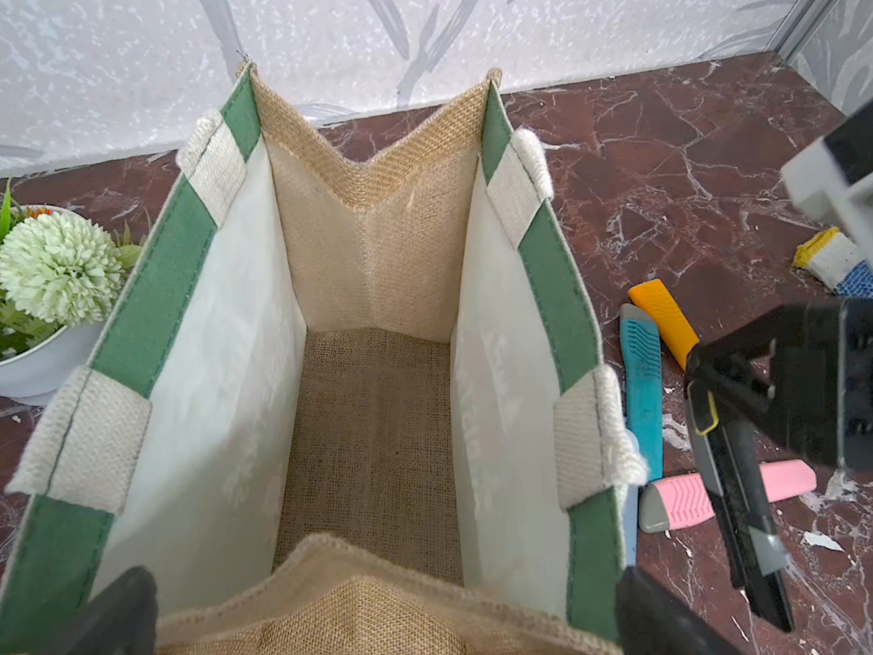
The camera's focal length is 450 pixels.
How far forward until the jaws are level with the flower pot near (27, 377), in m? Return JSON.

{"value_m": 0.189}

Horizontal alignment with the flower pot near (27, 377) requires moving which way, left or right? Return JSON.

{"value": "left"}

